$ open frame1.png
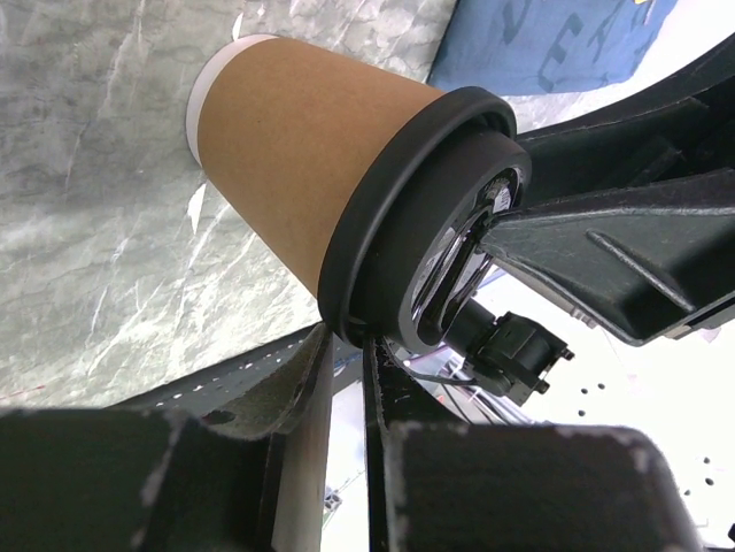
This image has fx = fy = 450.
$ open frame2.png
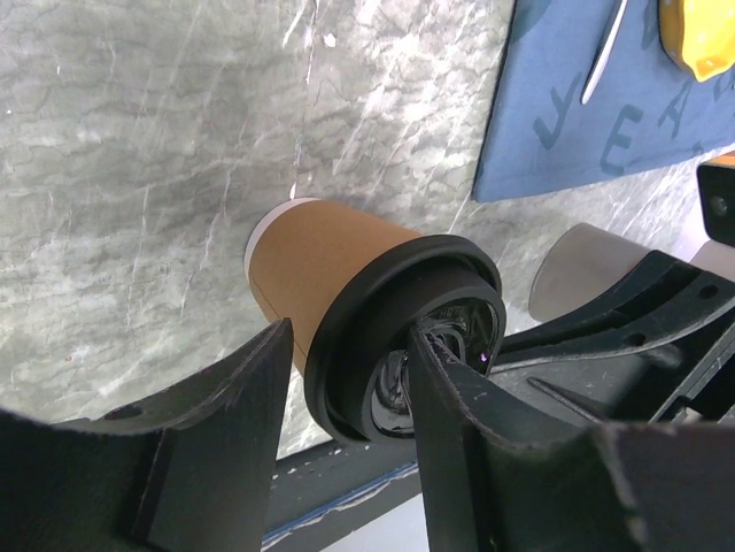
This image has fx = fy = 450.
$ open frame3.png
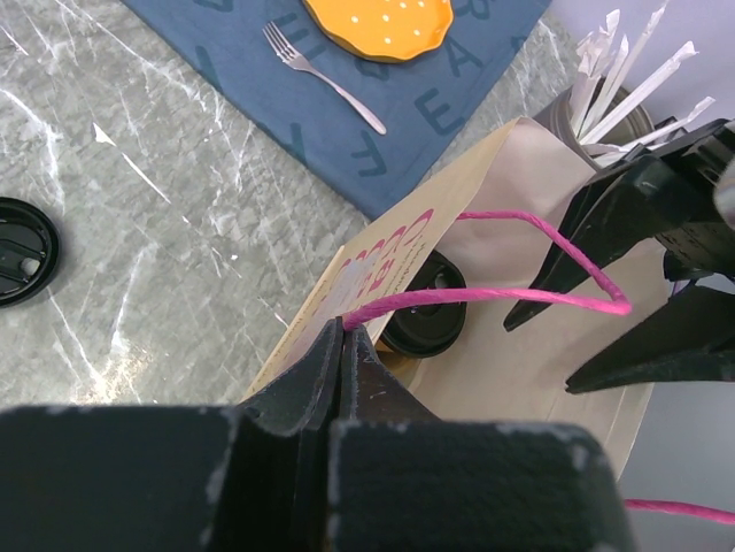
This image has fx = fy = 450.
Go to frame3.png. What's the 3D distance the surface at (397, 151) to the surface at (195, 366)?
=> around 30.6 cm
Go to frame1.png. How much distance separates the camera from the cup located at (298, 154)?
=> around 12.2 cm
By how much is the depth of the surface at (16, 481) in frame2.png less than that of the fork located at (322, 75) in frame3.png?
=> 45.0 cm
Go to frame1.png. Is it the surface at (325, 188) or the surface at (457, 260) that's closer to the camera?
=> the surface at (325, 188)
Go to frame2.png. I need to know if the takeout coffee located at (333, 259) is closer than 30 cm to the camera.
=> yes
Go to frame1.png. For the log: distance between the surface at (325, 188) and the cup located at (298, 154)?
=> around 1.4 cm
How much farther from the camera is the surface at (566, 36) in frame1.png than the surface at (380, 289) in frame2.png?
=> 21.4 cm
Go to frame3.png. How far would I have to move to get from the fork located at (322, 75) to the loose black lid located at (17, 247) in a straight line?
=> around 33.2 cm
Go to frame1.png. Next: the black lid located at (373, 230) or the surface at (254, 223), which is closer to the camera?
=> the black lid located at (373, 230)
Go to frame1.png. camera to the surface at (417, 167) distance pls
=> around 10.4 cm
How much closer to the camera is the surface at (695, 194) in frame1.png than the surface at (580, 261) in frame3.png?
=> 4.5 cm
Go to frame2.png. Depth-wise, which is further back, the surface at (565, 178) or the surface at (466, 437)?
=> the surface at (565, 178)
